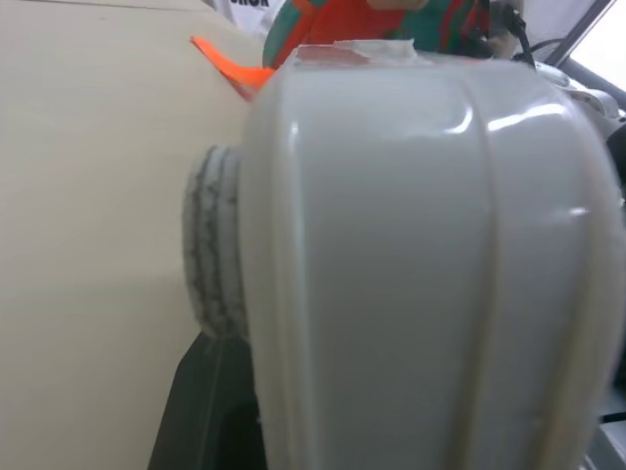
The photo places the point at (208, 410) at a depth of 6 cm.
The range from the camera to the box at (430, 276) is 5 cm.
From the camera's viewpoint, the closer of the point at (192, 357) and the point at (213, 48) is the point at (192, 357).
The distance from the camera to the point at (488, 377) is 6 cm.
